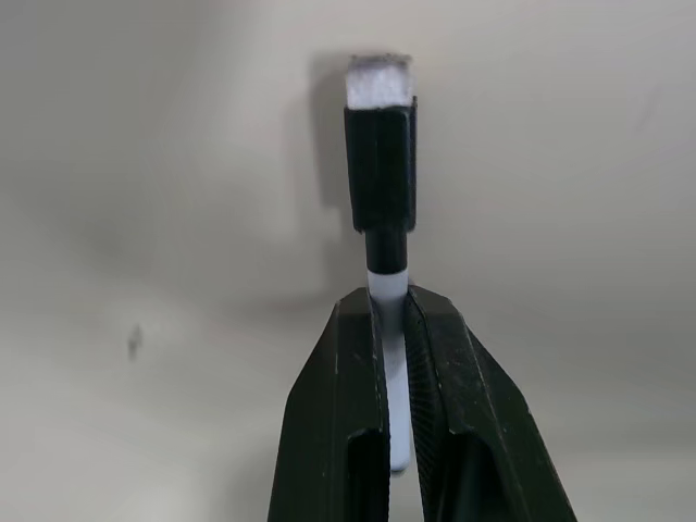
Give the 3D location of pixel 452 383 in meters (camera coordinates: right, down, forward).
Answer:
(0.016, 0.018, 0.066)

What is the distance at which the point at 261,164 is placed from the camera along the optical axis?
0.088 metres

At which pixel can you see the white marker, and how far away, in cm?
[383,185], 8.1 cm

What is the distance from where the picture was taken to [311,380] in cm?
6.8

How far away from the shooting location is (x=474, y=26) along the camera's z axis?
0.072m

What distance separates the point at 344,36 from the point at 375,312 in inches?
2.13

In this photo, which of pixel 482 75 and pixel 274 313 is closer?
pixel 482 75

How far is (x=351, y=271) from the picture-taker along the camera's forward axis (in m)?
0.095

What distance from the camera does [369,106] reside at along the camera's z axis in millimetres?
77

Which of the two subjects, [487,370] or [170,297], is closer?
[487,370]

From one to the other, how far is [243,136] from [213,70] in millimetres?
13

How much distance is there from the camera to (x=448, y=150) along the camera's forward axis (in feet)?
0.263

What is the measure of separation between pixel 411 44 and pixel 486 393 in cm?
6.0

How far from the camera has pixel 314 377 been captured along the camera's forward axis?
0.068 m

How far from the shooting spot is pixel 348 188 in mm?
86

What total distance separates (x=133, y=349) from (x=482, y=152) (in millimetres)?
101

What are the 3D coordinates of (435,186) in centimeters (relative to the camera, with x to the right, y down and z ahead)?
(1.7, -1.5, 8.3)

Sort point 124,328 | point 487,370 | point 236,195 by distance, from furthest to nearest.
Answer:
point 124,328, point 236,195, point 487,370
